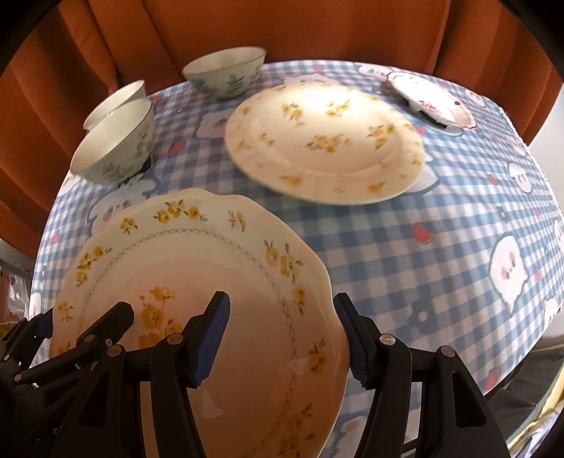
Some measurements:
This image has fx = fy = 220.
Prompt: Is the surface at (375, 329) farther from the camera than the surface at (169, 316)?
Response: No

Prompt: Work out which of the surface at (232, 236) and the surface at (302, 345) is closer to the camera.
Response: I'd say the surface at (302, 345).

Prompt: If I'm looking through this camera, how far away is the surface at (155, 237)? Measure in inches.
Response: Depth: 6.0 in.

